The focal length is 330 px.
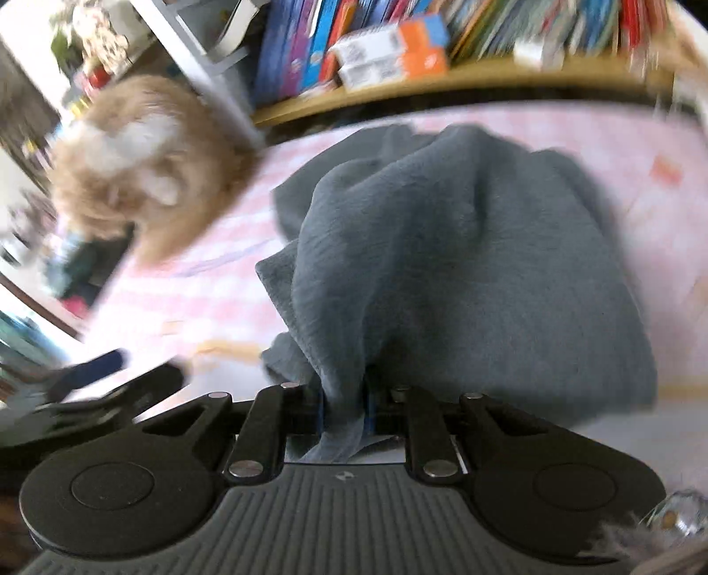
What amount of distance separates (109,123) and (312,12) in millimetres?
330

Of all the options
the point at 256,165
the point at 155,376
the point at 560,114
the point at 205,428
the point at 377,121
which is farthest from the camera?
the point at 256,165

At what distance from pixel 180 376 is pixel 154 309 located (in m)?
0.253

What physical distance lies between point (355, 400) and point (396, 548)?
0.221ft

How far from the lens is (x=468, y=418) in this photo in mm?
77

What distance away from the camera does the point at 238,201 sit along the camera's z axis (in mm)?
429

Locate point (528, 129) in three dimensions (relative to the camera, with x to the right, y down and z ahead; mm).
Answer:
(197, -174, 276)

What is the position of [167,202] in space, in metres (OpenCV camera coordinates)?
(-0.253, -0.133, 0.420)

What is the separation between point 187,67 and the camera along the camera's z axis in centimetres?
38.5

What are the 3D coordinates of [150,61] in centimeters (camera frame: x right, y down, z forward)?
(-39.2, -47.7, 46.4)

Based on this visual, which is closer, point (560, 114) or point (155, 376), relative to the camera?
point (155, 376)

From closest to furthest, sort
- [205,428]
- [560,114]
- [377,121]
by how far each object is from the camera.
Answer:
[205,428], [560,114], [377,121]

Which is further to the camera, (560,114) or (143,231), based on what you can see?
(143,231)

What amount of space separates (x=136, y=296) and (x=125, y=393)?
354 millimetres

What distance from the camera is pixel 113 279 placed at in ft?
1.682

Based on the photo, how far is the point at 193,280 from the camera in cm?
36.6

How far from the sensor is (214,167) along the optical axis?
419 mm

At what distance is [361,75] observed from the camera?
37.6cm

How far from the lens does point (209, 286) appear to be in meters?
0.344

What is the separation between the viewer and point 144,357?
1.078 feet

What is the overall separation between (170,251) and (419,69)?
0.424 m

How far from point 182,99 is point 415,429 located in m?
0.515

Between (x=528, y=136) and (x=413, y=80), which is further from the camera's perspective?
(x=413, y=80)
